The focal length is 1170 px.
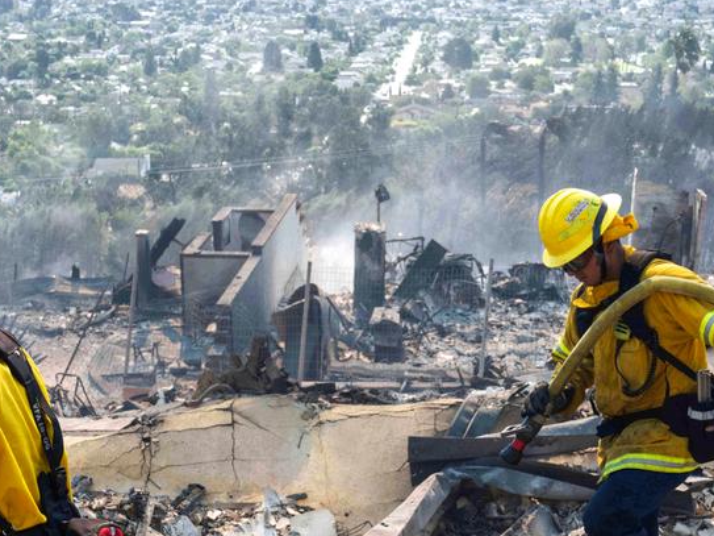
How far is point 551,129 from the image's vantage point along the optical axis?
34.0 meters

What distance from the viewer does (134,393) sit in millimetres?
13131

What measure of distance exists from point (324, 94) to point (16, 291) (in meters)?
23.8

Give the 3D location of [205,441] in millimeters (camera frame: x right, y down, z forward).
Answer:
(-802, 919, 6141)

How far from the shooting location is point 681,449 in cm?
401

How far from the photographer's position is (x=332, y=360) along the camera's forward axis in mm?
12197

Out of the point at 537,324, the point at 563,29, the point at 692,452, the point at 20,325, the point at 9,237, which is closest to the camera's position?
the point at 692,452

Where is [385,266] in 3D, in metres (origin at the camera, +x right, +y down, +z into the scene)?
(0.43, 0.00, 17.86)

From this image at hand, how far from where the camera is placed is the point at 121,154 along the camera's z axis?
42.5 m

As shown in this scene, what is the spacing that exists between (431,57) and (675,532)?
63.6 meters

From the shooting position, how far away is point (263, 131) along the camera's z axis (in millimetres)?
43166

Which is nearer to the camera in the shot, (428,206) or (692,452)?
(692,452)

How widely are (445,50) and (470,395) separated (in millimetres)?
62731

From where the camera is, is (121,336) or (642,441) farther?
(121,336)

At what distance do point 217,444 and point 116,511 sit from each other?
2.48 feet

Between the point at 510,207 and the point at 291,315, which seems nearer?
the point at 291,315

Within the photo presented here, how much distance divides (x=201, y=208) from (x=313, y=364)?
21471 millimetres

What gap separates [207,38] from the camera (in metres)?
79.7

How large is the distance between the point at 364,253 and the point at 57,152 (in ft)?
92.7

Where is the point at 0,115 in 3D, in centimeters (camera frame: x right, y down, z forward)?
(-1554, -655, 5210)

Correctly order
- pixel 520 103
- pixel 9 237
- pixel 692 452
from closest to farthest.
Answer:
1. pixel 692 452
2. pixel 9 237
3. pixel 520 103

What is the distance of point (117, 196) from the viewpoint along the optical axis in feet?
111

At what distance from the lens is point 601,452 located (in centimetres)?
422
